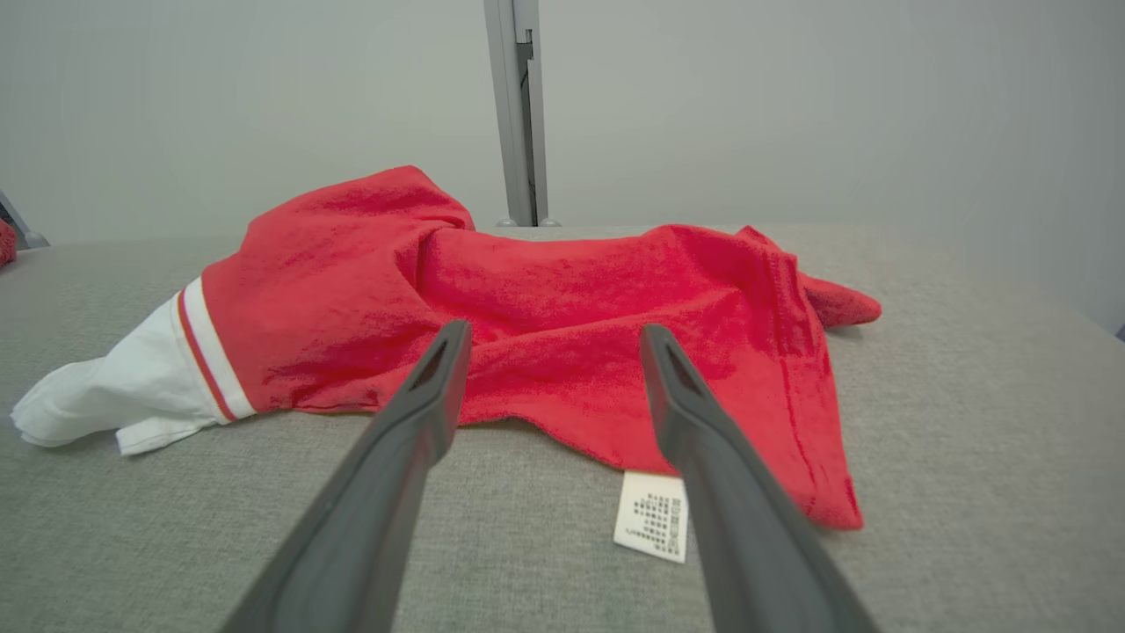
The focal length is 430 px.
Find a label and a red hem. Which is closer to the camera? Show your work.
Label: at (651, 516), depth: about 15.8 cm
Red hem: at (811, 393), depth: about 19.7 cm
Compare the depths: 15.8 < 19.7
Closer: label
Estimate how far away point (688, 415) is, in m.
0.081
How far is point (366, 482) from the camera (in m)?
0.064
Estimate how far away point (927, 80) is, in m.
0.531
